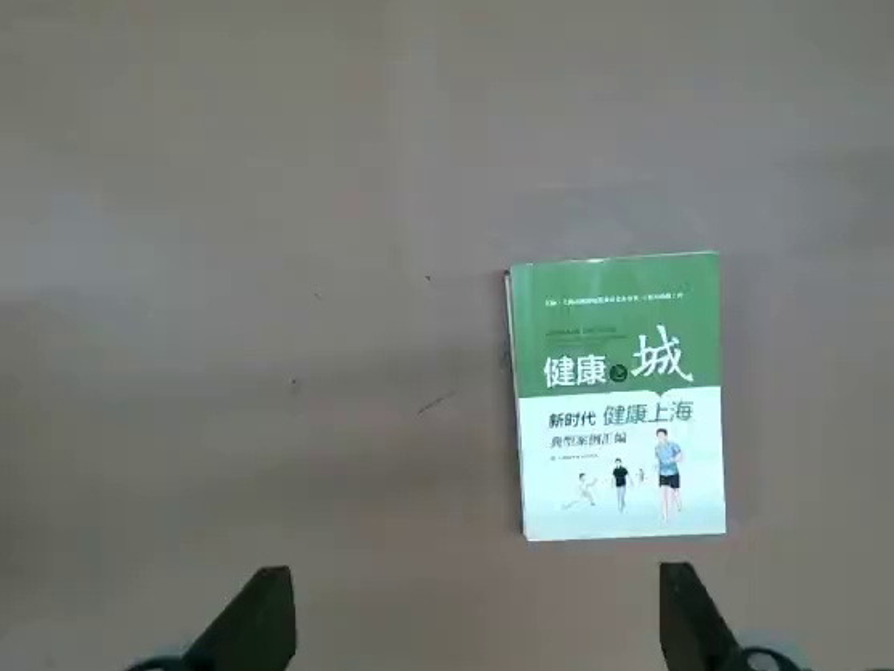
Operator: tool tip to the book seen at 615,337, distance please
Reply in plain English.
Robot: That's about 38.5 centimeters.
